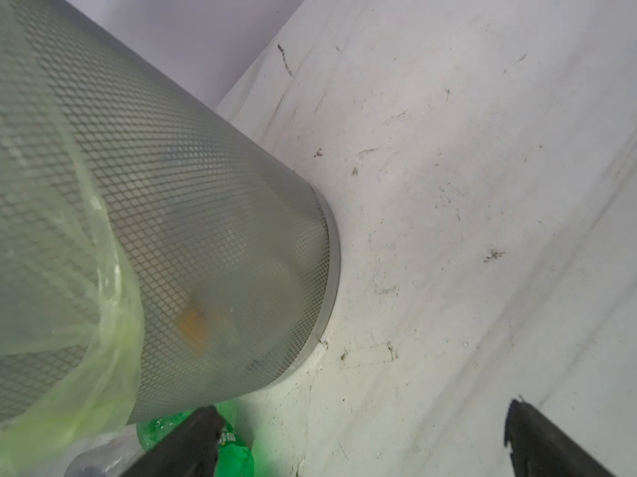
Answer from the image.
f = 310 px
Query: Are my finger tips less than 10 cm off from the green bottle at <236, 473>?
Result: No.
